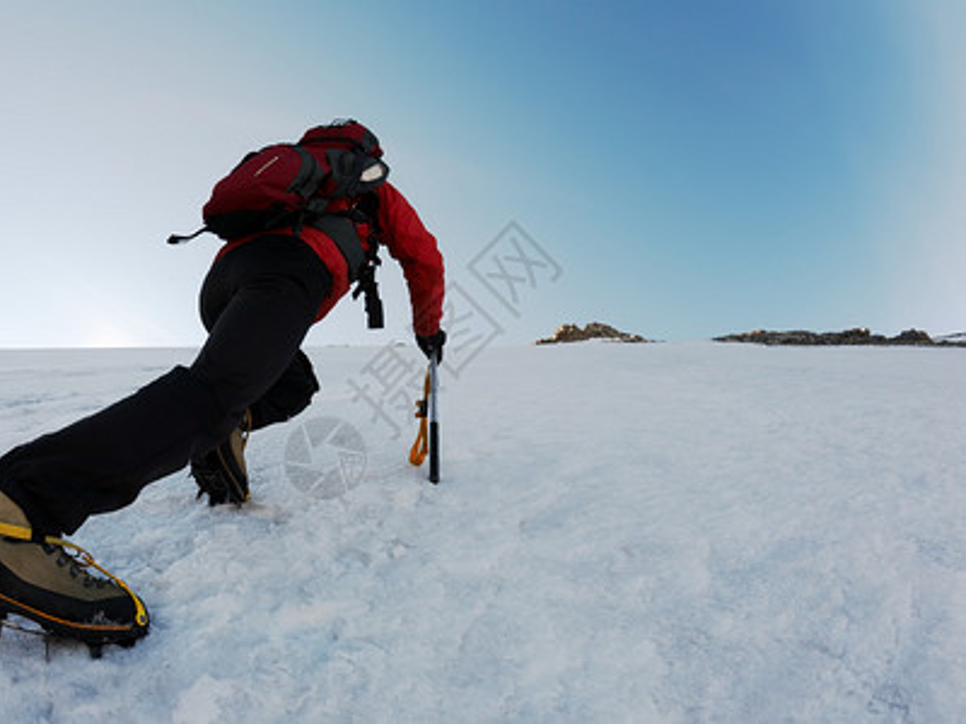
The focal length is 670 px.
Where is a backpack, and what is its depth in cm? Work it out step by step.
Location: (303, 189)
Endpoints: (167, 240), (387, 172)
Size in pixels = √((387 - 167)² + (240 - 172)²) = 230 px
True size ≈ 44.0 cm
Distance from the camera = focal length · true size / size in pixels = 670 · 44.0 / 230 = 128.2 cm
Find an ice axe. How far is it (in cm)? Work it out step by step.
Location: (428, 423)
Endpoints: (431, 481), (433, 353)
Size in pixels = √((433 - 431)² + (481 - 353)²) = 128 px
True size ≈ 34.7 cm
Distance from the camera = focal length · true size / size in pixels = 670 · 34.7 / 128 = 181.6 cm
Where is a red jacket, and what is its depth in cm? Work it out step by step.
Location: (399, 249)
Endpoints: (230, 242), (443, 273)
Size in pixels = √((443 - 230)² + (273 - 242)²) = 215 px
True size ≈ 51.7 cm
Distance from the camera = focal length · true size / size in pixels = 670 · 51.7 / 215 = 161.1 cm
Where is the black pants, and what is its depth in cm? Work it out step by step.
Location: (184, 396)
Endpoints: (30, 520), (327, 273)
Size in pixels = √((327 - 30)² + (520 - 273)²) = 386 px
True size ≈ 62.2 cm
Distance from the camera = focal length · true size / size in pixels = 670 · 62.2 / 386 = 108.0 cm
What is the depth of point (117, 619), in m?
0.99
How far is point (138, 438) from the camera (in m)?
1.01
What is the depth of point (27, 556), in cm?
96.7
